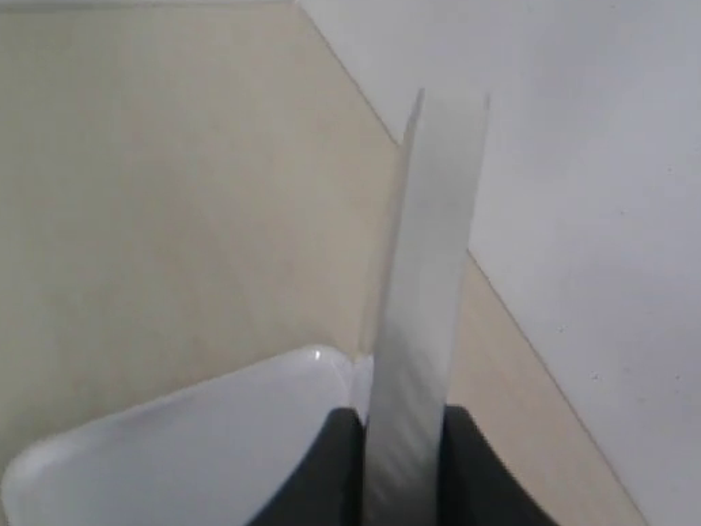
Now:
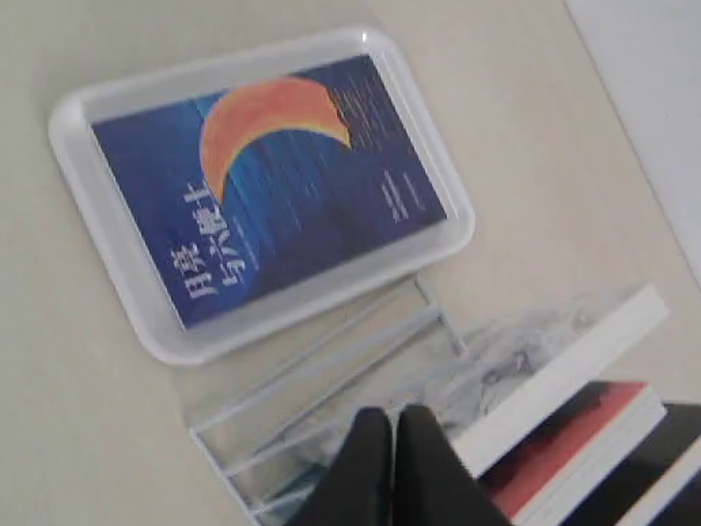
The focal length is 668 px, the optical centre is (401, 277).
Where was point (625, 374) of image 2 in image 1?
out of view
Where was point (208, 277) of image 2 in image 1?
out of view
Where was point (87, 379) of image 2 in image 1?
out of view
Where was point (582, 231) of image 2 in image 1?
out of view
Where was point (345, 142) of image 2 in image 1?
hidden
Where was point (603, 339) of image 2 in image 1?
out of view
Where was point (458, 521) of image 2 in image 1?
on the gripper
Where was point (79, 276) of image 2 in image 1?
out of view
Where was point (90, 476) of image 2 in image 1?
out of view
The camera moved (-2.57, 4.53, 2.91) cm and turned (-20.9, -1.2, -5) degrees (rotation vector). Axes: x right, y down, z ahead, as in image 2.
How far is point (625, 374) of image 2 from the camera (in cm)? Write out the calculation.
Same point in image 1: out of view, so can't triangulate
Estimated depth ~ 56.4 cm
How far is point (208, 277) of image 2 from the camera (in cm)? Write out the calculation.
Same point in image 1: out of view, so can't triangulate
Estimated depth ~ 43.8 cm
